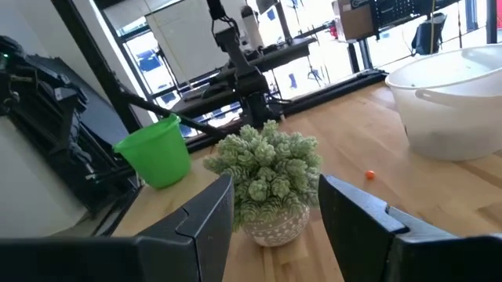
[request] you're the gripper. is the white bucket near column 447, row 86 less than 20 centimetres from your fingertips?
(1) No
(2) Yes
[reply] (1)
